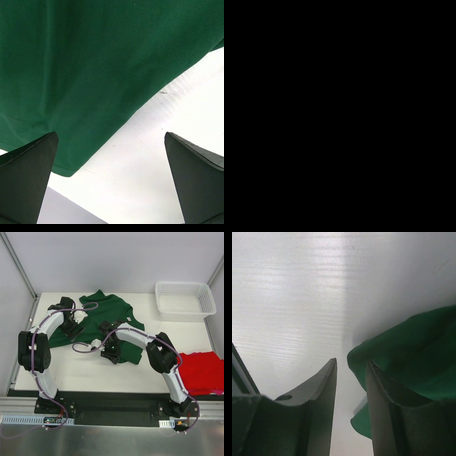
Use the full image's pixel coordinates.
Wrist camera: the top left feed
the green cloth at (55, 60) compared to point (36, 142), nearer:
point (36, 142)
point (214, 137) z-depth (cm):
20.9
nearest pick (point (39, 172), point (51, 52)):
point (39, 172)
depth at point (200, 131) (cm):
20.7
